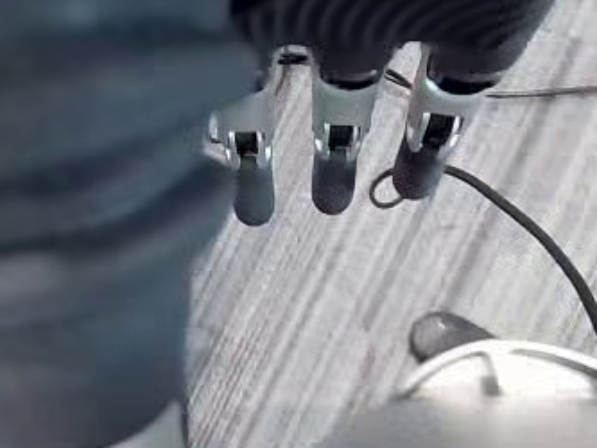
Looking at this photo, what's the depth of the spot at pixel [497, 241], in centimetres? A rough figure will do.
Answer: 57 cm
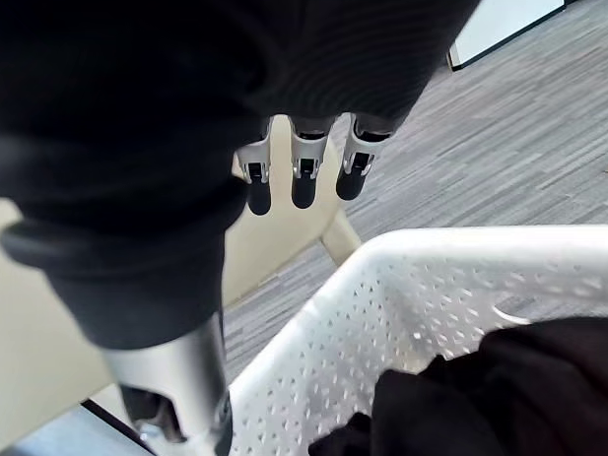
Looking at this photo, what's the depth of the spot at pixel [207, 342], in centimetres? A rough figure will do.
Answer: 6 cm
